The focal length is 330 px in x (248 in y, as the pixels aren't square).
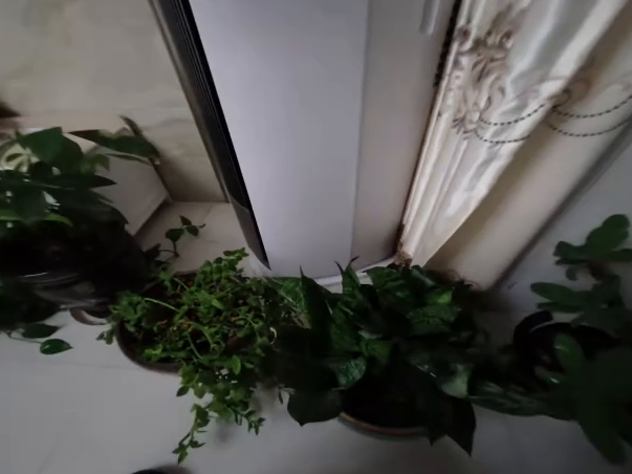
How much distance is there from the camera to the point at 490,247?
57.4cm

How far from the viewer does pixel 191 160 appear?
1.03m

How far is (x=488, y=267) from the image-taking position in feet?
1.99

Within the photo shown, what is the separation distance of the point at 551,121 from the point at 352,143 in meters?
0.25

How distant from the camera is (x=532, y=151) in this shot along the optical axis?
425 millimetres

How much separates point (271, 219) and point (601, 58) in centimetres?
51.5

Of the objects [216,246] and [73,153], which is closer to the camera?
[73,153]

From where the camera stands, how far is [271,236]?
2.266 ft

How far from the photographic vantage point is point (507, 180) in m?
0.47

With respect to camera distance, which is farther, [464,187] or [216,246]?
[216,246]

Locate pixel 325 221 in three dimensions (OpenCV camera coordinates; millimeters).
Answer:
(16, -41, 660)

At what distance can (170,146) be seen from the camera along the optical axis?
3.368ft

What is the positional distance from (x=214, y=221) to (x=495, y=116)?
93.1 centimetres

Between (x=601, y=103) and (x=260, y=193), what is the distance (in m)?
0.46

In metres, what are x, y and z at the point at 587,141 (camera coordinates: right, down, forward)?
(0.307, -0.144, 0.387)

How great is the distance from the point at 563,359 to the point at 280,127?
0.53 metres

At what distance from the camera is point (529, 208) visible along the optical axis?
484 mm

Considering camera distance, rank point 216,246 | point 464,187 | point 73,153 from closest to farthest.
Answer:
point 464,187, point 73,153, point 216,246

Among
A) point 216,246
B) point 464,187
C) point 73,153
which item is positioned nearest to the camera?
point 464,187

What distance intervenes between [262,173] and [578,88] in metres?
0.41

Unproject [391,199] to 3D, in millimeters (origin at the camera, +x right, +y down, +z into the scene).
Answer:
(158, -105, 701)

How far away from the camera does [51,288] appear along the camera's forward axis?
675 millimetres
